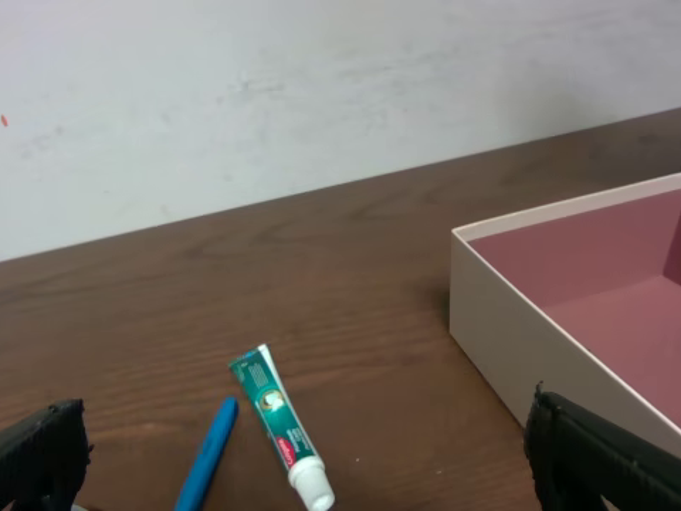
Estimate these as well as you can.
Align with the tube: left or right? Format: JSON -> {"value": "left"}
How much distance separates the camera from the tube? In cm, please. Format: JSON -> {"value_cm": 33.3}
